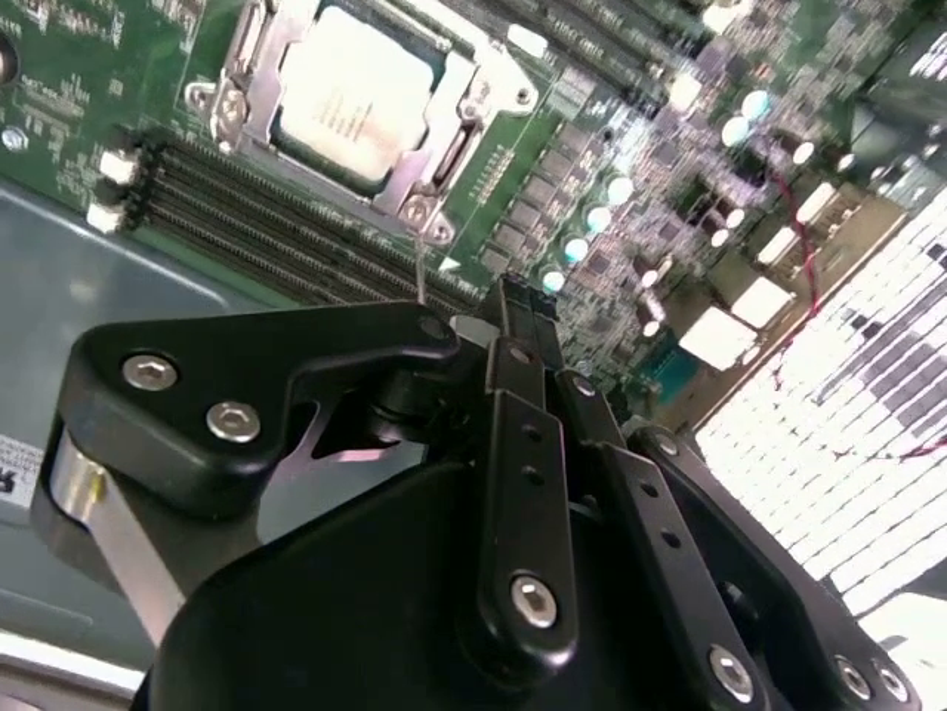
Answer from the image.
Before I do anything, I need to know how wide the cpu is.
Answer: Somewhere near 45mm.
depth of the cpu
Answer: The camera is 188mm from the cpu.
